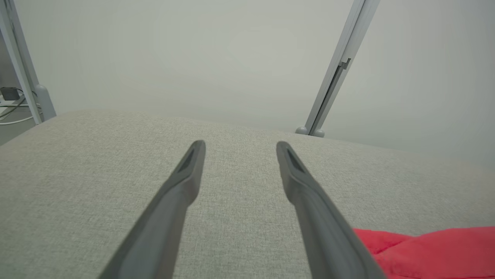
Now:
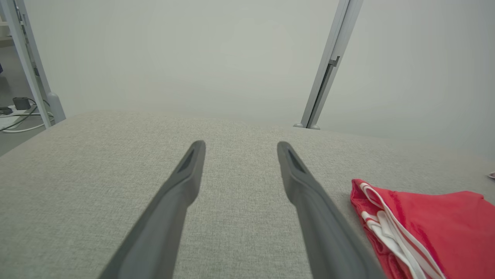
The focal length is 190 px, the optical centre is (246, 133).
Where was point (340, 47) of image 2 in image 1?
[352, 49]
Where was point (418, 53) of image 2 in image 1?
[432, 59]
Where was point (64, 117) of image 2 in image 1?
[54, 114]
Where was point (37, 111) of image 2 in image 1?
[25, 103]
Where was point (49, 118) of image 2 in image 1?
[38, 110]
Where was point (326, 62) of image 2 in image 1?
[336, 64]
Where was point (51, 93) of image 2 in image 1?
[39, 86]
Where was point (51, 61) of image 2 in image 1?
[40, 51]
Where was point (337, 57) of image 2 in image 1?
[348, 59]
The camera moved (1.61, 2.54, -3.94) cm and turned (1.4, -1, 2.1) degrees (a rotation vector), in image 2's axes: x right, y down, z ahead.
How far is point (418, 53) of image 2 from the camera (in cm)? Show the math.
Match in image 1: (432, 59)
Lens distortion: too large to triangulate
Depth: about 61.4 cm
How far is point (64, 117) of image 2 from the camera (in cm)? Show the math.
Match in image 1: (54, 114)
Lens distortion: too large to triangulate
Depth: about 77.7 cm
